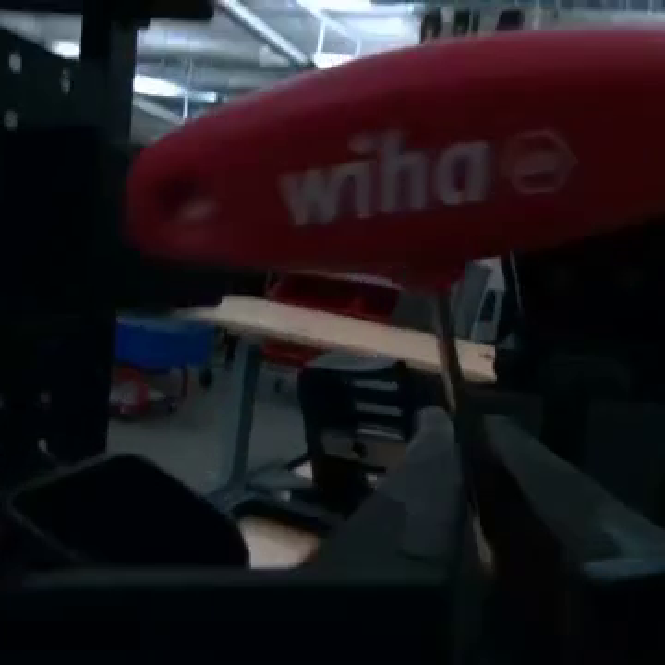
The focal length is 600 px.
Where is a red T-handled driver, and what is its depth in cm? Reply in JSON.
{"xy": [446, 154], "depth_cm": 7.0}
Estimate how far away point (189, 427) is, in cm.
313.0
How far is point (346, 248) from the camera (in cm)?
7.6
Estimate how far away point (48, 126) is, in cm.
34.2
